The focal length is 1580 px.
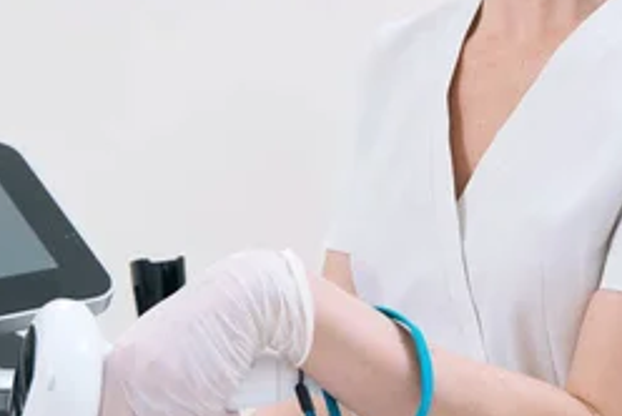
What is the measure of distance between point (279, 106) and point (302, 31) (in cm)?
13

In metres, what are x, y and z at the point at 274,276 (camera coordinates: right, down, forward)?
(-0.03, 0.05, 1.13)

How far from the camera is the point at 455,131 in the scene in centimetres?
147

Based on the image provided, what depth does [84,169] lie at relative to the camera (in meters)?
2.39

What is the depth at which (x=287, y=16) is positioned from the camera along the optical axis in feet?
8.27

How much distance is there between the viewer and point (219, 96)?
2492 millimetres

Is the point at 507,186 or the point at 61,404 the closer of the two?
the point at 61,404

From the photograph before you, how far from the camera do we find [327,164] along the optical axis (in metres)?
2.62

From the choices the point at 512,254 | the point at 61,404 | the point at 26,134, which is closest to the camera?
the point at 61,404

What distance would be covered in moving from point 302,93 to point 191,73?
0.67 feet

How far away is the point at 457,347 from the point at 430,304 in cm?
5

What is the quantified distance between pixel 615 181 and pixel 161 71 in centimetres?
124

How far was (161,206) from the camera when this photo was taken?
8.13 ft

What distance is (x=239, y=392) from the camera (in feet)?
3.75

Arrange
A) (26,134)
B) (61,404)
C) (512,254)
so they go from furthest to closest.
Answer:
(26,134), (512,254), (61,404)

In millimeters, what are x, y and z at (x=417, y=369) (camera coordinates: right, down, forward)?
(79, 120, 1184)

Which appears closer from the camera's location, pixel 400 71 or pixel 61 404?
pixel 61 404

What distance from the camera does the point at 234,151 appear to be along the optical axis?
2.52 meters

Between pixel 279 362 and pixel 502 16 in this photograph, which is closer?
pixel 279 362

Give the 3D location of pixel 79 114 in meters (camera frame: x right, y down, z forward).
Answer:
(-0.35, -0.14, 2.36)

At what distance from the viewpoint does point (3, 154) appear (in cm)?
154

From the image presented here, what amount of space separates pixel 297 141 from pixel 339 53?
16cm

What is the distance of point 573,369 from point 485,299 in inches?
4.7
